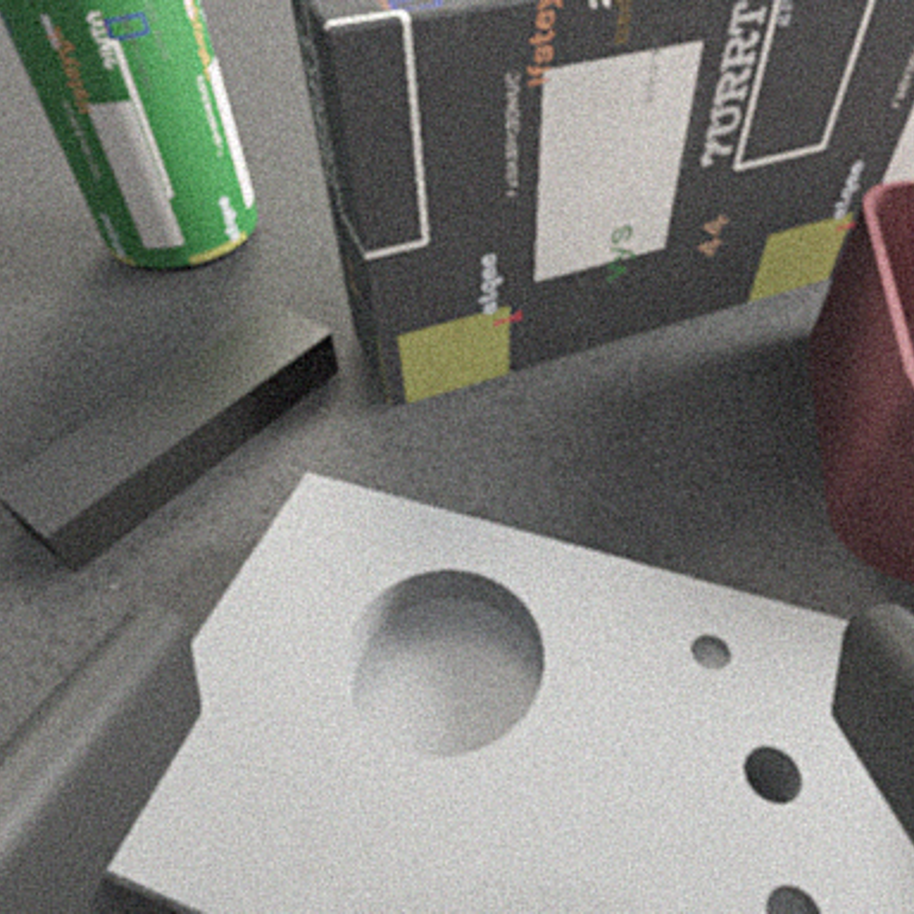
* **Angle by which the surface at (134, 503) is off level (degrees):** 90
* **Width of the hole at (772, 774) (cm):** 1.0
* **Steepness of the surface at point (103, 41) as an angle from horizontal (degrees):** 90
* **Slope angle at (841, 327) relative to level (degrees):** 90
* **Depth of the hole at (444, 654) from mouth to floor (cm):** 1.1
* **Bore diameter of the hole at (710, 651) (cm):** 0.7
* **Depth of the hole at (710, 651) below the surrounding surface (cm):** 0.4
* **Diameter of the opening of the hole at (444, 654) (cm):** 3.8
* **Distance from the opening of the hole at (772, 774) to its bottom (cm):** 1.5
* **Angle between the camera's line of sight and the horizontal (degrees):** 48
